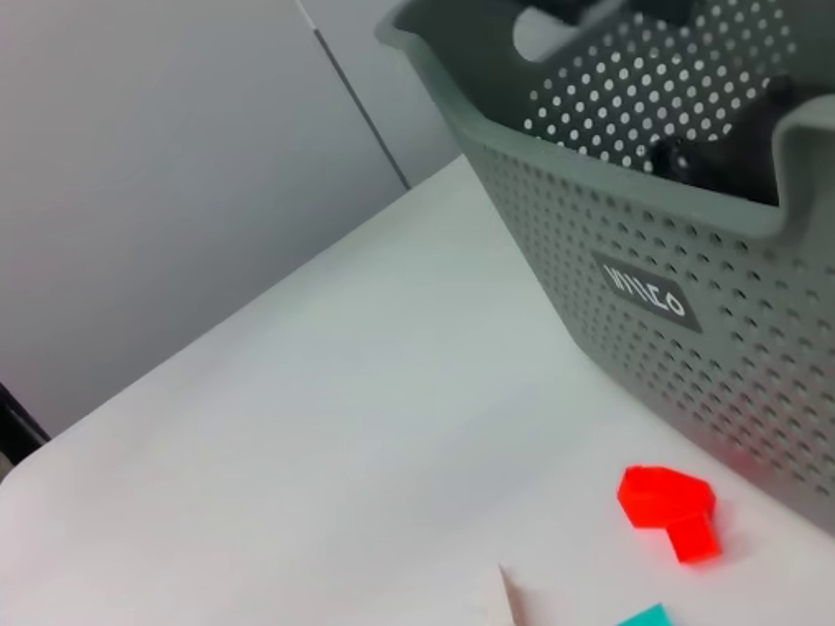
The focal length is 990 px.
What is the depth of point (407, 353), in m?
0.59
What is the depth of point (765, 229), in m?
0.24
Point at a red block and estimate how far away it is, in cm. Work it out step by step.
Pixel: (667, 503)
Edge pixels: (626, 470), (715, 538)
Apparent span = sqrt((715 - 626)^2 + (538 - 470)^2) = 112 px
Actual span ≈ 4.4 cm
Distance = focal length * actual span / apparent span = 990 * 4.4 / 112 = 38.9 cm
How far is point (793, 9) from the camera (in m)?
0.54
